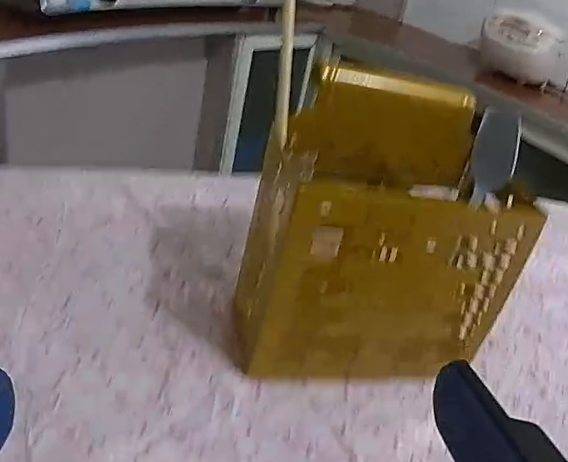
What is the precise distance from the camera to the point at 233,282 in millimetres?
353

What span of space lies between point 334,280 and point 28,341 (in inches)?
6.87

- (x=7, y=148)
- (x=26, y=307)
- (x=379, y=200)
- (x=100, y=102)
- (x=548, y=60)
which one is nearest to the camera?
(x=379, y=200)

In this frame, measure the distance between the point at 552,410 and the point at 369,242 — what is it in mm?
206

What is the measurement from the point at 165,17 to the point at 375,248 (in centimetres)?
93.7

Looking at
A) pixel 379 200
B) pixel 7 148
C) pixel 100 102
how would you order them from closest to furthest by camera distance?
pixel 379 200, pixel 7 148, pixel 100 102

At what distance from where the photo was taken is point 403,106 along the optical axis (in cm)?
29.4

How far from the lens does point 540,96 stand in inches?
48.52

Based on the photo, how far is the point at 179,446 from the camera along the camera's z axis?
0.782 feet

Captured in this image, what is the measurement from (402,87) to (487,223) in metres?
0.094

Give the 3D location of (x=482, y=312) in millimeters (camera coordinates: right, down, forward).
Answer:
(123, 49, 296)

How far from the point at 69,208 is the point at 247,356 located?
19.5 centimetres

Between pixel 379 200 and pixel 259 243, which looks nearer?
pixel 379 200

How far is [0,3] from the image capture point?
948 mm

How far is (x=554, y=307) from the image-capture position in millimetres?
421

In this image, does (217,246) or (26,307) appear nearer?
(26,307)

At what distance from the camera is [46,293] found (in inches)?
11.70

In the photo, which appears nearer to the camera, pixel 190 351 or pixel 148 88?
pixel 190 351

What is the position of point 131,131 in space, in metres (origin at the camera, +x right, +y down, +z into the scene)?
(-0.349, -0.231, 1.134)

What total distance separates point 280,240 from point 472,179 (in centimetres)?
14.6

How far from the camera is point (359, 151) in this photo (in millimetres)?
305

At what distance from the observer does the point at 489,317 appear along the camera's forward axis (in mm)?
299

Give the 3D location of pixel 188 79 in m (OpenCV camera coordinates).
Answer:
(-0.226, -0.367, 1.186)
